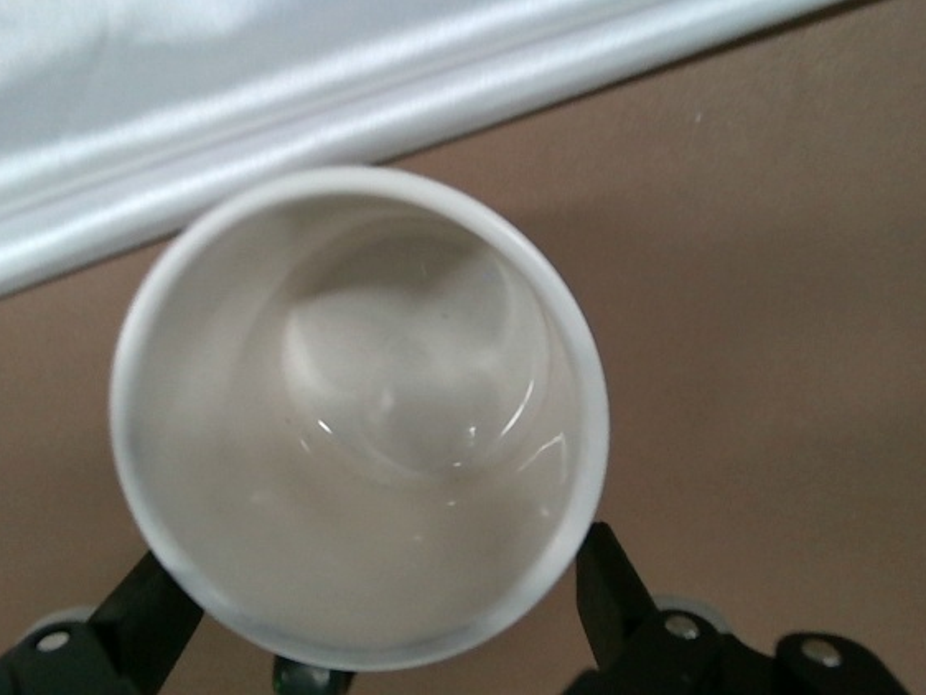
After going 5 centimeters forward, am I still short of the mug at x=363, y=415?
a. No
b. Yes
a
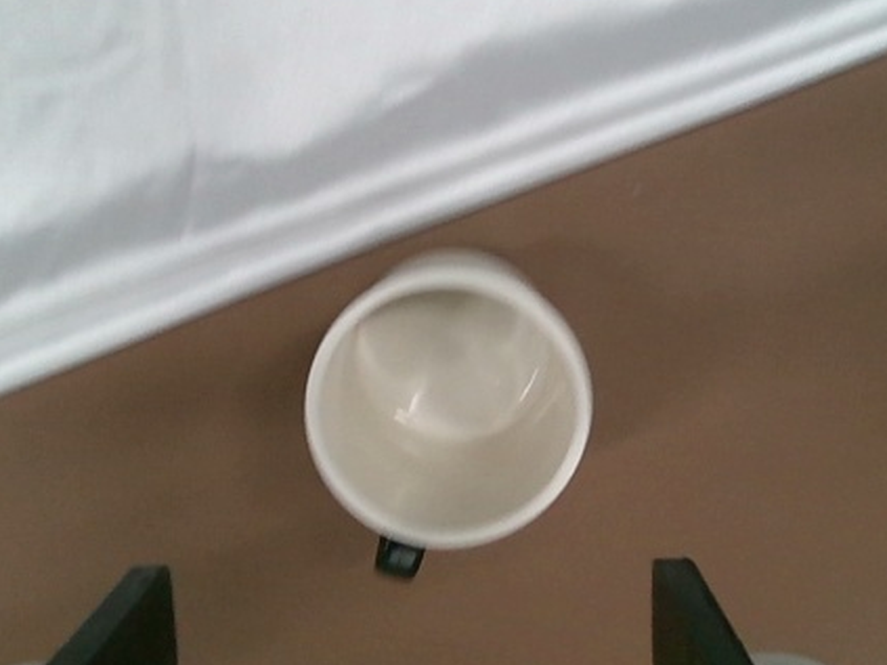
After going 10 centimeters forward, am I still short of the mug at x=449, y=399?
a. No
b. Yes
b
